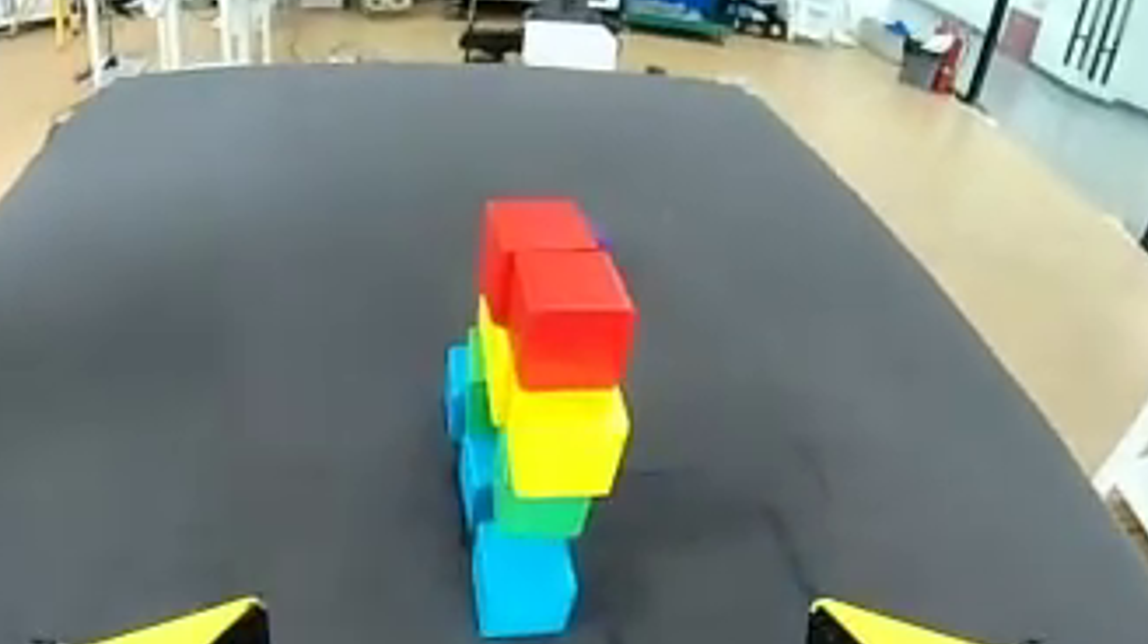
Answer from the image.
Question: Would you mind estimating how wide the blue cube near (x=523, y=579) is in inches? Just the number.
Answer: 1.3

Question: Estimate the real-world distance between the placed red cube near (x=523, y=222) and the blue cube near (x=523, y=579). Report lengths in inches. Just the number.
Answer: 4.6

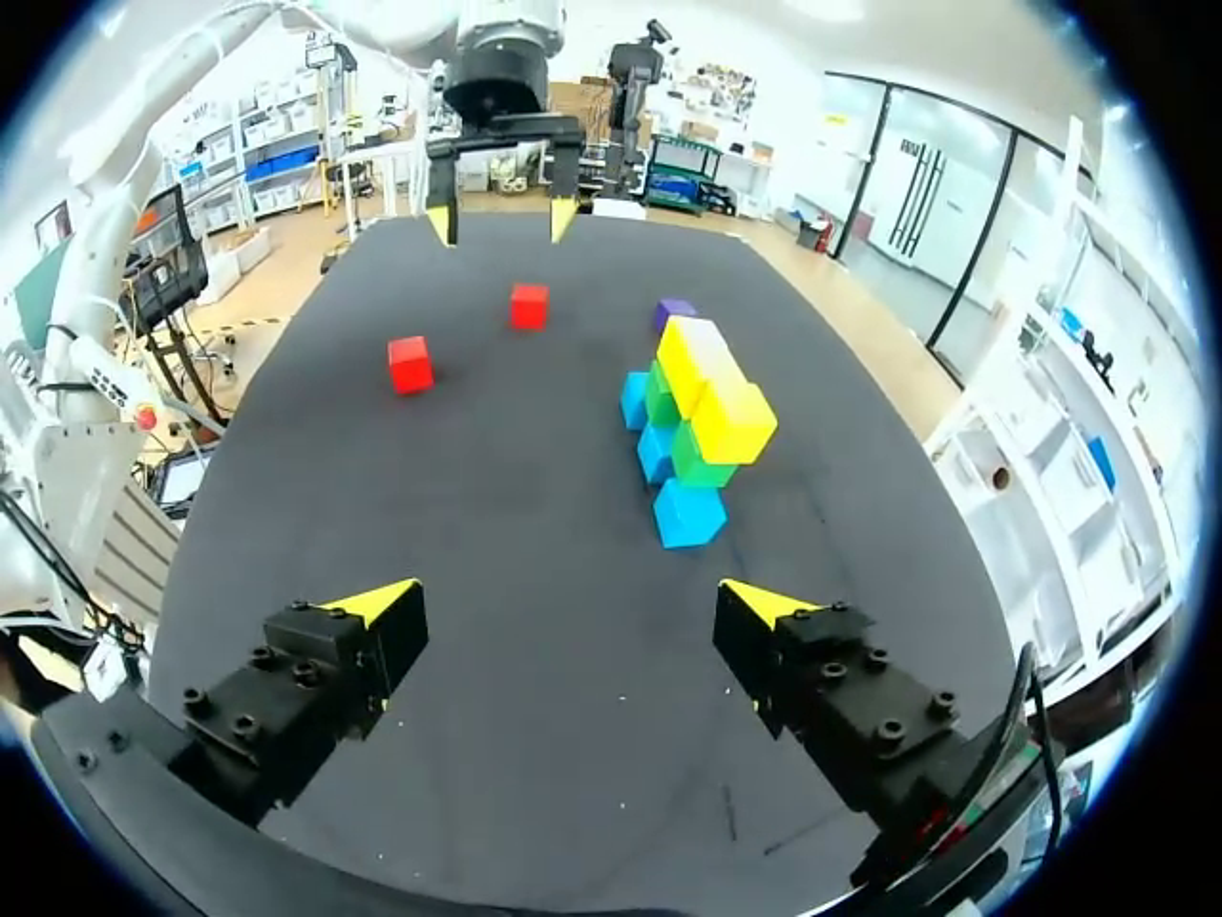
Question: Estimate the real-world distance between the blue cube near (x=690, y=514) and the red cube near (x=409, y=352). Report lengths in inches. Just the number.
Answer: 8.8

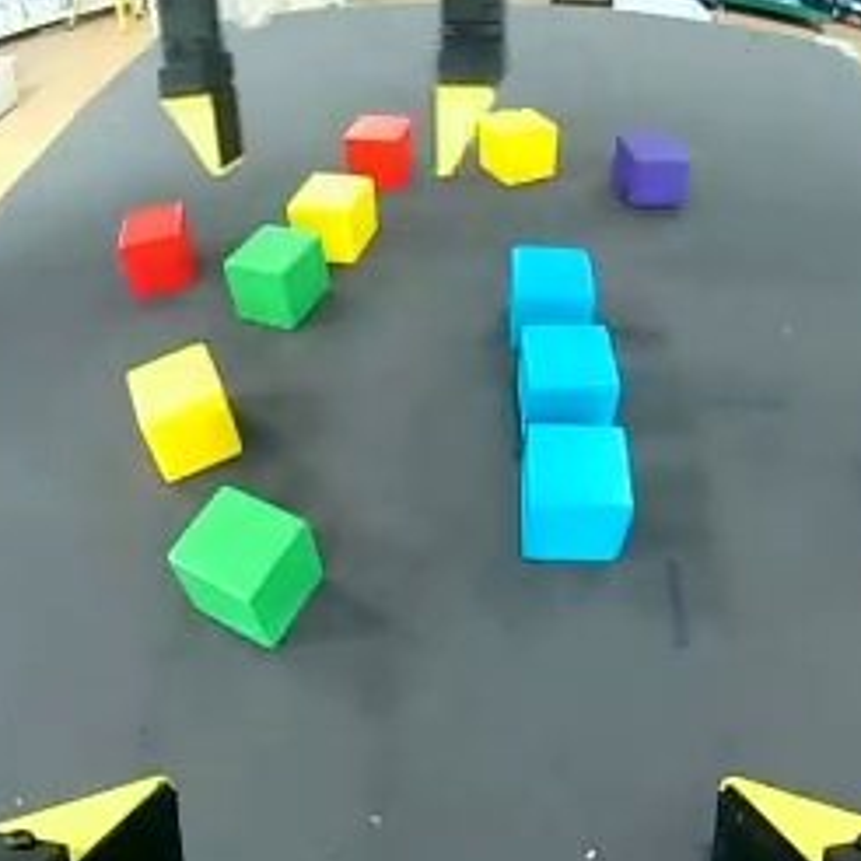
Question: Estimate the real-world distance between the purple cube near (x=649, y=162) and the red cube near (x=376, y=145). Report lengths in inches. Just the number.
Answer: 5.3

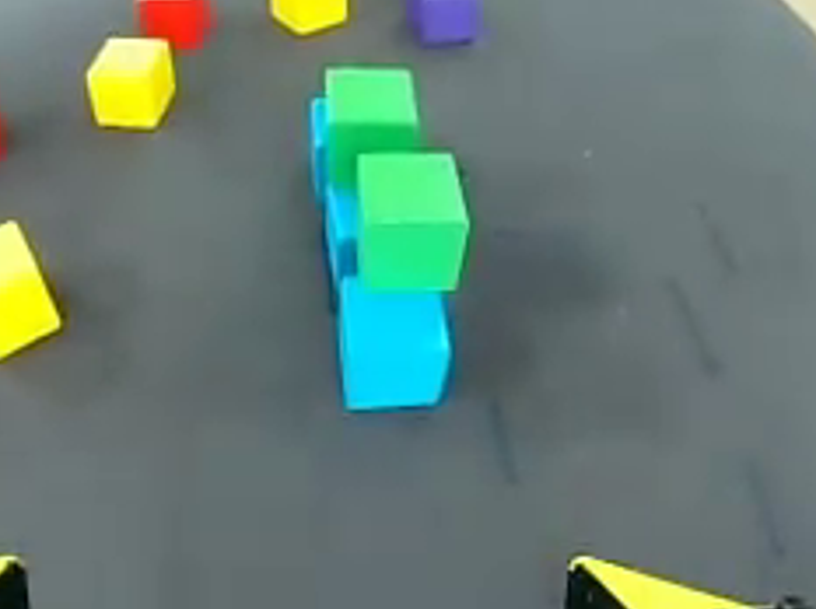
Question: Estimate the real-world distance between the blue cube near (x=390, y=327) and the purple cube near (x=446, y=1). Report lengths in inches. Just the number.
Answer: 8.3

